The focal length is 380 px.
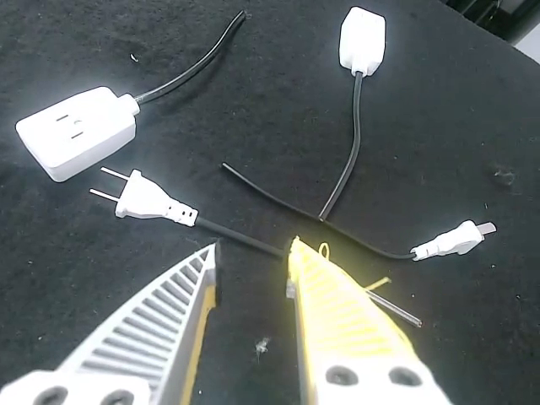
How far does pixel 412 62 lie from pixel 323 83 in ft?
0.31

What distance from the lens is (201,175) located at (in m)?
0.22

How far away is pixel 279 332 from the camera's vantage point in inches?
7.58

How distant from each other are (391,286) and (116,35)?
231 millimetres

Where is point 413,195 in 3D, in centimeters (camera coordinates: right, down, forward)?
(10.2, -0.1, 25.7)

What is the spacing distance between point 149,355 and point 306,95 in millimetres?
223

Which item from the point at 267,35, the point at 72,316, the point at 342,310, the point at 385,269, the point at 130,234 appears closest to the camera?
the point at 342,310

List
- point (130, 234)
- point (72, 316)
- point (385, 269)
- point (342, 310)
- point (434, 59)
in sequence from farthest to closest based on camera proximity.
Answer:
1. point (434, 59)
2. point (385, 269)
3. point (130, 234)
4. point (72, 316)
5. point (342, 310)

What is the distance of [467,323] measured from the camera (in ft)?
0.73

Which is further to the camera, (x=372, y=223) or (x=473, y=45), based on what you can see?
(x=473, y=45)

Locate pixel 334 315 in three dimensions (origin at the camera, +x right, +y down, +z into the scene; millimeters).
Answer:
(18, 29, 94)

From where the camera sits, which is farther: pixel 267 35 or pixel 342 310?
pixel 267 35

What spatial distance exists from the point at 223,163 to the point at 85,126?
0.245 ft

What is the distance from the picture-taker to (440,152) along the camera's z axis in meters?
0.28

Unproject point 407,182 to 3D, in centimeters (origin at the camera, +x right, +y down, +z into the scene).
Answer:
(10.0, -0.9, 26.1)

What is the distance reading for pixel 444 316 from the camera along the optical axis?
8.74 inches

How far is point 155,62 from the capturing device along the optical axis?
24.7 centimetres

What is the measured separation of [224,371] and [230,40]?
215mm

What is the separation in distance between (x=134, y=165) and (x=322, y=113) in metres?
0.13

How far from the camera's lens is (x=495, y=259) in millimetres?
251

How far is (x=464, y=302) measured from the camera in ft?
0.76

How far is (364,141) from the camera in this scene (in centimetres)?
26.7

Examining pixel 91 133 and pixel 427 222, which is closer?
pixel 91 133
